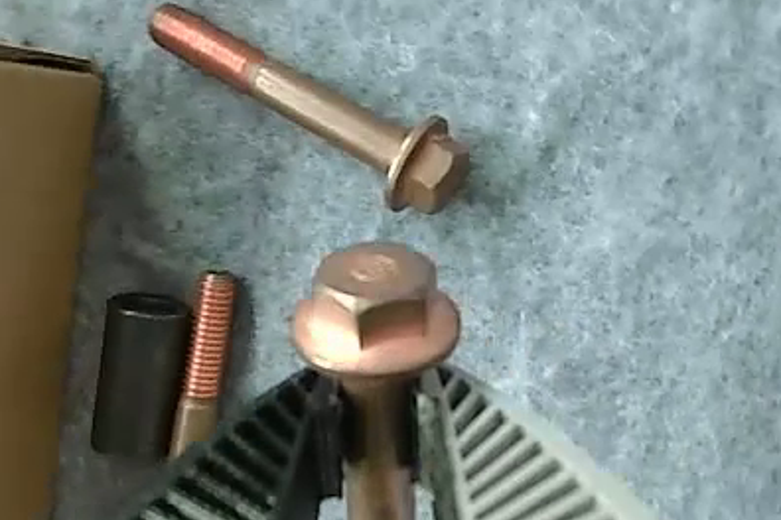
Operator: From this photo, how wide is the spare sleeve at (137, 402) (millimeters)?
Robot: 18 mm.
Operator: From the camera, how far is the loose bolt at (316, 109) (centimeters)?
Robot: 18 cm.
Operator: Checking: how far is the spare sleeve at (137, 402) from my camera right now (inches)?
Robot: 8 in.
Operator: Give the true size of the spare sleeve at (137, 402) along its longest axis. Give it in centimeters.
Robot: 4 cm.
